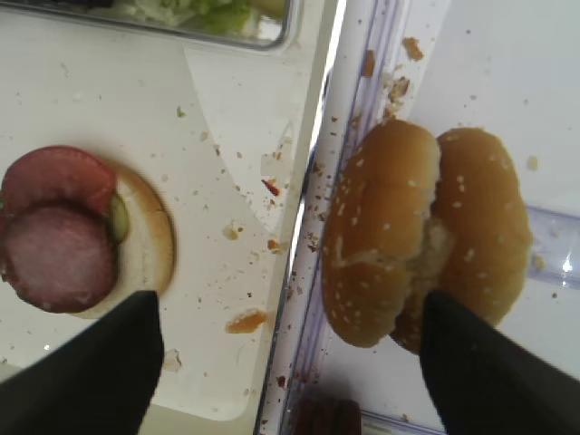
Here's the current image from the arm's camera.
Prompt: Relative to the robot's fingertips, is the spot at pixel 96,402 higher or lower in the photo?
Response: lower

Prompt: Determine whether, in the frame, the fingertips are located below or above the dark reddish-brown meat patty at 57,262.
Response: below

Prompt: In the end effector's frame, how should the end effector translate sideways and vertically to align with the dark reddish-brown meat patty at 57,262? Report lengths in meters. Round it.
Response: left 0.11 meters, down 0.03 meters

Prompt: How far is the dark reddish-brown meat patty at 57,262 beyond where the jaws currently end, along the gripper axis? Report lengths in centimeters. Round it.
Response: approx. 9 centimeters

